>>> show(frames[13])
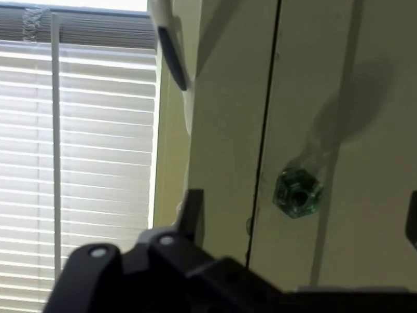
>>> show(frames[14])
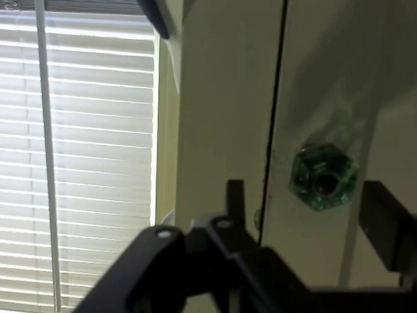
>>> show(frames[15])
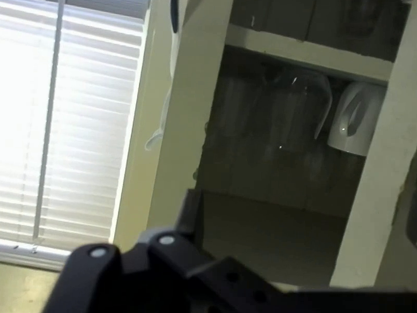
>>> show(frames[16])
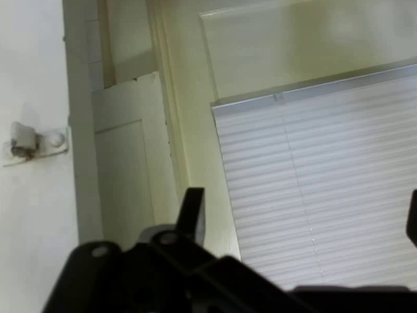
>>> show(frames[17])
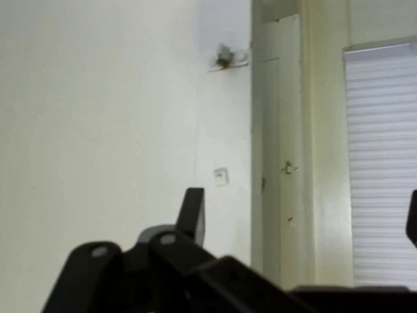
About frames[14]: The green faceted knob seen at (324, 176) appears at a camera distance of 17.5 centimetres.
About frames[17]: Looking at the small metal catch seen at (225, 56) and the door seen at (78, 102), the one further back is the door.
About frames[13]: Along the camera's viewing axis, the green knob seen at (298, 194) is 23.2 centimetres out.
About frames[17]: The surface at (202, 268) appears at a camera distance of 9.4 centimetres.
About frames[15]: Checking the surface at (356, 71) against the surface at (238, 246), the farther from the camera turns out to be the surface at (238, 246).
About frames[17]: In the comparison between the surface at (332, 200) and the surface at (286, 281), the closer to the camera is the surface at (286, 281).
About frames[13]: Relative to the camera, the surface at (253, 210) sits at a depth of 24.5 centimetres.
